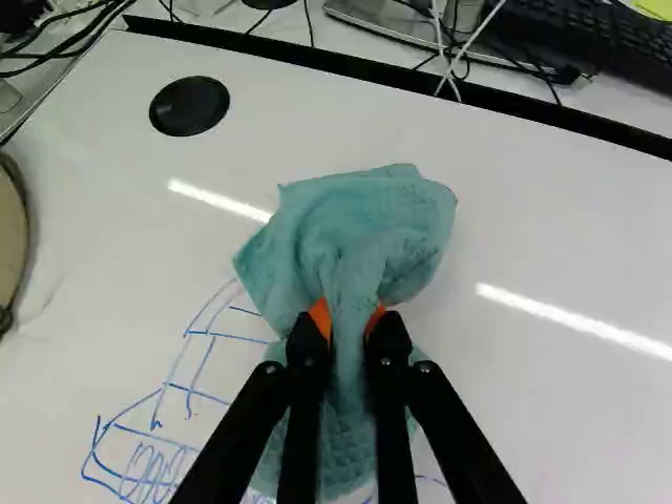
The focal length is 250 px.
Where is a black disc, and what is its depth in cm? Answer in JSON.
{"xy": [192, 104], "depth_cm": 27.9}
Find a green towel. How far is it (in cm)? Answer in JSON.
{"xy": [381, 251], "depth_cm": 14.0}
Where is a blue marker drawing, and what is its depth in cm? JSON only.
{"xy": [143, 450], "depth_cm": 17.6}
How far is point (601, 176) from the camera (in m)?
0.247
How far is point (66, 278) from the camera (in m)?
0.217
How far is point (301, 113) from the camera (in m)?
0.275
